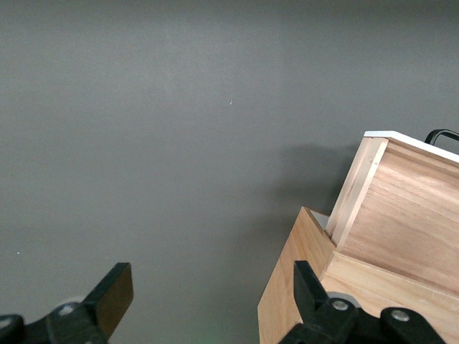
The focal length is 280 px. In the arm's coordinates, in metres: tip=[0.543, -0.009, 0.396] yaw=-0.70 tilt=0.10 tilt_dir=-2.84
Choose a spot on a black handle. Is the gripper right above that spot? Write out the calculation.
Black handle: at (434, 134)
Spot straight below the gripper: (237, 170)
Offset right in the picture ≈ 0.286 m
Offset up in the picture ≈ 0.073 m
Picture right, in the arm's axes = (cos(yaw), sin(yaw)) = (cos(-0.70), sin(-0.70)) = (0.765, -0.644)
Picture up, in the arm's axes = (-sin(yaw), cos(yaw)) = (0.644, 0.765)
Move = offset right × picture right + offset up × picture up = 0.286 × (0.765, -0.644) + 0.073 × (0.644, 0.765) = (0.266, -0.128) m
New position = tip + move = (0.543, -0.009) + (0.266, -0.128) = (0.809, -0.137) m
Distance to move = √(0.266² + (-0.128)²) = 0.295 m
Lined up (within 0.02 m)? 0.295 ≥ 0.02, so no
